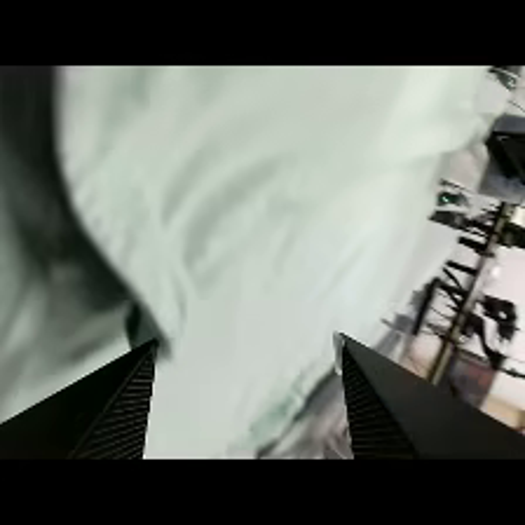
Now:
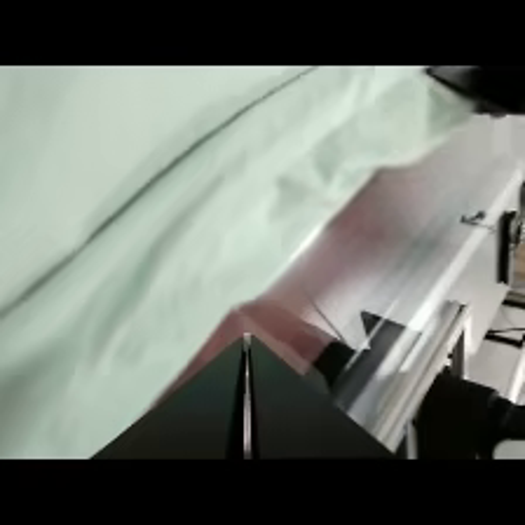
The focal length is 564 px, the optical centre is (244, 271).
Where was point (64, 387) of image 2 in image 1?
[294, 229]
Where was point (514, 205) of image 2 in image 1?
[438, 274]
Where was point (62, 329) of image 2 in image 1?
[310, 184]
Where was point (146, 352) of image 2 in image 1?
[320, 234]
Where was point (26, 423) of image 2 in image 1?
[276, 241]
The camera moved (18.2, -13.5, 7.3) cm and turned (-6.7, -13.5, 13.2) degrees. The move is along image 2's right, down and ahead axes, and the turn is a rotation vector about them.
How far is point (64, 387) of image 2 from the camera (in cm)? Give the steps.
Same point in image 1: (294, 229)
Lens distortion: small
Corrected for the turn = (294, 229) rotated by (6.7, 13.5, -13.2) degrees = (415, 131)
Disparity in x = 415 − 64 = 351 px
Pixels from centre = 415 − 244 = 171 px
Depth = (focal length × move right − pixels from centre × move ahead) ÷ disparity = (564 × 18.2 − 171 × 7.3) ÷ 351 = (10264.8 − 1248.3) ÷ 351 = 9016.5 ÷ 351 = 25.7 cm
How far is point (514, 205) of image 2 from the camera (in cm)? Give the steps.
Same point in image 1: (438, 274)
Lens distortion: small
Corrected for the turn = (438, 274) rotated by (6.7, 13.5, -13.2) degrees = (592, 137)
Disparity in x = 592 − 514 = 78 px
Pixels from centre = 592 − 244 = 348 px
Depth = (focal length × move right − pixels from centre × move ahead) ÷ disparity = (564 × 18.2 − 348 × 7.3) ÷ 78 = (10264.8 − 2540.4) ÷ 78 = 7724.4 ÷ 78 = 99.0 cm
